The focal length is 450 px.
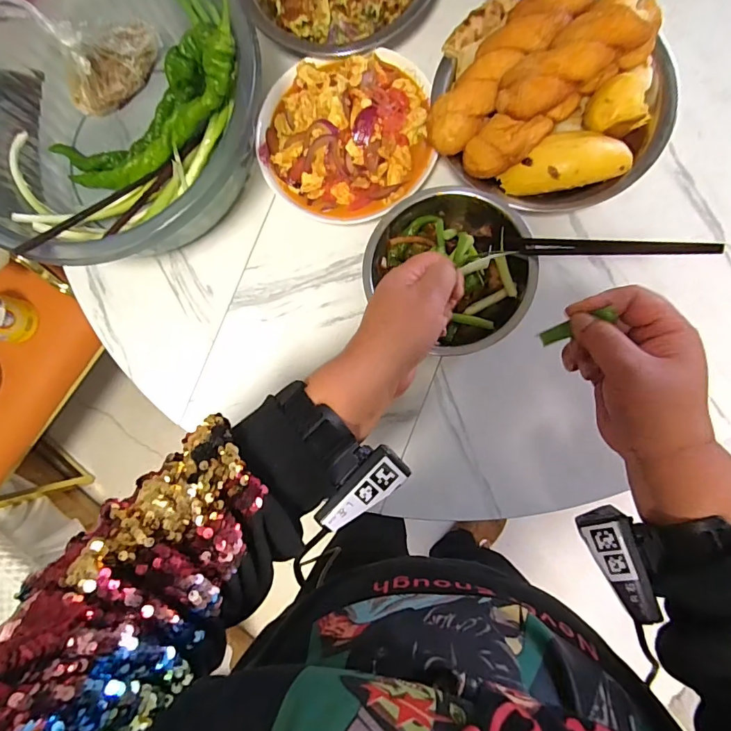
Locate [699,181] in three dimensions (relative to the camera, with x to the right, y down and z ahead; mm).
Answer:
(353, -195, 475)

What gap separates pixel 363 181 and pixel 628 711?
0.476 meters

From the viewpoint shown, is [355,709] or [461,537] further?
[461,537]

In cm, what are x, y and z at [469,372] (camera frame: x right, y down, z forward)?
(11.2, 0.7, 48.7)

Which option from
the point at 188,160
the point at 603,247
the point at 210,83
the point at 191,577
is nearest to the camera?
the point at 191,577

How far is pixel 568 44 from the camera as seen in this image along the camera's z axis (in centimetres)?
40.0

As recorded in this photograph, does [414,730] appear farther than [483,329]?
No

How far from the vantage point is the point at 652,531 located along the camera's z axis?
0.959 feet

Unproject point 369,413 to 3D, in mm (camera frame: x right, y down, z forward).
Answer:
(3, 33, 315)

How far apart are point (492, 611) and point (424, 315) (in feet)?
0.634

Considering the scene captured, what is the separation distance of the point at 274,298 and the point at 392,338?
0.259 meters

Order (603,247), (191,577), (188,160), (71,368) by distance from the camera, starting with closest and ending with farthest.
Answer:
(191,577) → (603,247) → (188,160) → (71,368)

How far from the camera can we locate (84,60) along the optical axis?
0.507 meters

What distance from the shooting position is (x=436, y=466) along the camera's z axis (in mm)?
483

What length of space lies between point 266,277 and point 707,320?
1.560ft

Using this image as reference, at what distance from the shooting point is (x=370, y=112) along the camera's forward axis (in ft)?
1.528

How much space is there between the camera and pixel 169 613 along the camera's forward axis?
23.7 centimetres

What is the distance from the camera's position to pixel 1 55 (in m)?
0.507

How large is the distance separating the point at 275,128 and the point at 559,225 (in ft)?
1.095

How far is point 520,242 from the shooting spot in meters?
0.430

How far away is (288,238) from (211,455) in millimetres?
324

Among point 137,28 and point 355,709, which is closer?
point 355,709

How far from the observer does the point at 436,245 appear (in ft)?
1.481
